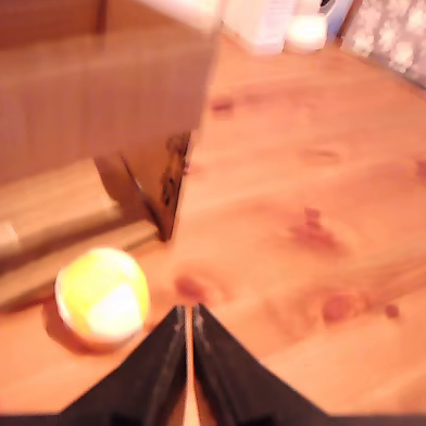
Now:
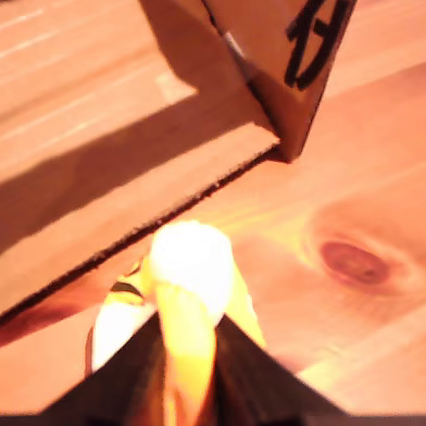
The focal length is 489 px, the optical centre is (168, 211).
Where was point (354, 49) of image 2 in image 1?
[208, 192]
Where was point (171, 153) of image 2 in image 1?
[105, 231]
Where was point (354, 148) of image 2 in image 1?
[199, 238]
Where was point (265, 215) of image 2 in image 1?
[150, 264]
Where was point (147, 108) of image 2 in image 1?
[95, 210]
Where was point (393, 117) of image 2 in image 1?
[221, 225]
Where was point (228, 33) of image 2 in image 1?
[137, 179]
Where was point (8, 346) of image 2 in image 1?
[19, 311]
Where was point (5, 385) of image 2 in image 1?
[18, 326]
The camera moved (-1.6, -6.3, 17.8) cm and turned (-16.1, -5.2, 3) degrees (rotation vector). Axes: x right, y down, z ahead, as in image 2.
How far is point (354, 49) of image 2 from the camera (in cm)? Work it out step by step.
In image 1: (208, 192)
Lens distortion: small
Corrected for the turn = (208, 192) rotated by (16.1, 5.2, -3) degrees = (252, 44)
Disparity in x = 252 - 354 = -102 px
Pixels from centre = 252 - 168 = 84 px
Depth = (focal length * move right - pixels from centre * move ahead) / disparity = (489 * (-1.6) - 84 * 17.8) / (-102) = (-782.4 - 1495.2) / (-102) = -2277.6 / (-102) = 22.3 cm
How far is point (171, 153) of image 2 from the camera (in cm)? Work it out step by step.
In image 1: (105, 231)
Lens distortion: small
Corrected for the turn = (105, 231) rotated by (16.1, 5.2, -3) degrees = (146, 94)
Disparity in y = 94 - 153 = -59 px
Pixels from centre = 94 - 211 = -117 px
Depth = (focal length * move down - pixels from centre * move ahead) / disparity = (489 * (-6.3) - (-117) * 17.8) / (-59) = (-3080.7 - (-2082.6)) / (-59) = -998.1 / (-59) = 16.9 cm
